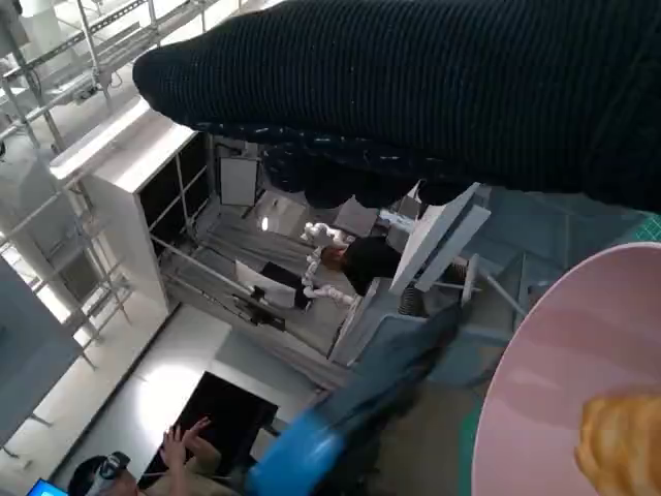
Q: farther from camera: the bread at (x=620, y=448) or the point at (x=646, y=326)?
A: the point at (x=646, y=326)
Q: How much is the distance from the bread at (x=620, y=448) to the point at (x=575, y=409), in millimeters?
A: 106 millimeters
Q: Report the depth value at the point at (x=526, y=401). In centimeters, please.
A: 31.3 centimeters
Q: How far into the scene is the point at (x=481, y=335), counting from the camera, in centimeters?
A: 114.5 centimeters
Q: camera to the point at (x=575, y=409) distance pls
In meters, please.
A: 0.301 meters
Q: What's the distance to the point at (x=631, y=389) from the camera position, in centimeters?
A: 27.6 centimeters
